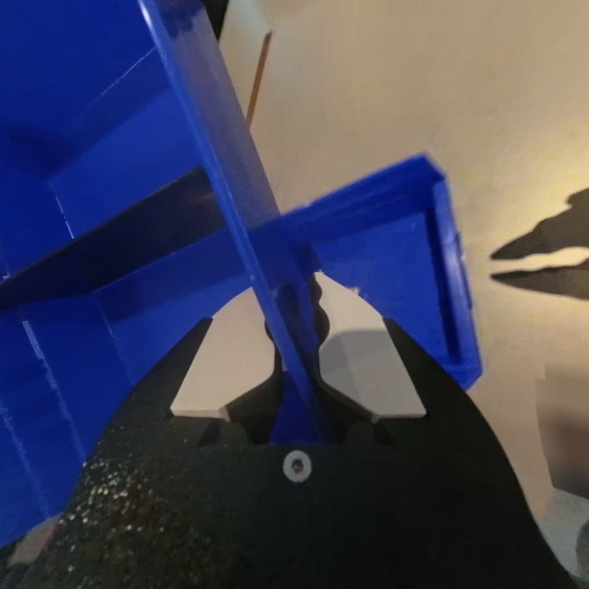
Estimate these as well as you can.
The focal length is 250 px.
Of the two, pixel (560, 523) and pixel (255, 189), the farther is pixel (560, 523).
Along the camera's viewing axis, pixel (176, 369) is 7 centimetres out.
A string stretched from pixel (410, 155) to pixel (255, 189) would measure 32 centimetres.
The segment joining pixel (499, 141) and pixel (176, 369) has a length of 39 centimetres.
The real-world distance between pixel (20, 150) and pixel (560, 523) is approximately 57 centimetres.
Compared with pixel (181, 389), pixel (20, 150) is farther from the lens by 12 centimetres.
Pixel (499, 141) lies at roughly 28 centimetres from the camera.
